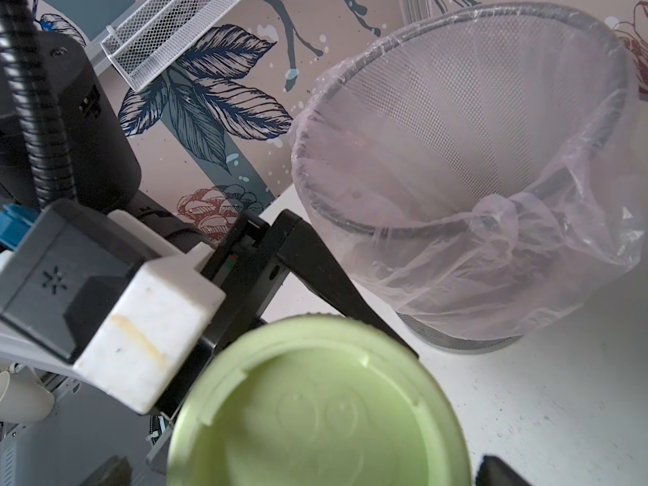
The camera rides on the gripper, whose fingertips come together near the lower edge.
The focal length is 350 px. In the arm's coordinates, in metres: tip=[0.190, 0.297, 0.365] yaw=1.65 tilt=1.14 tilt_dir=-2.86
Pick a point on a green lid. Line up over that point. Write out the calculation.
Green lid: pixel (317, 452)
Where the gripper would land: (306, 475)
Error right in the image ≈ 0.003 m
Error up in the image ≈ 0.005 m
Image right, in the arm's axes = (cos(yaw), sin(yaw)) = (cos(1.65), sin(1.65)) = (-0.079, 0.997)
Image up, in the arm's axes = (-sin(yaw), cos(yaw)) = (-0.997, -0.079)
Move = error right × image right + error up × image up = 0.003 × (-0.079, 0.997) + 0.005 × (-0.997, -0.079) = (-0.005, 0.003) m
Target = tip + move = (0.190, 0.297) + (-0.005, 0.003) = (0.185, 0.300) m
Distance to move = √((-0.005)² + 0.003²) = 0.006 m
Lined up already (within 0.02 m)? 0.006 < 0.02, so yes
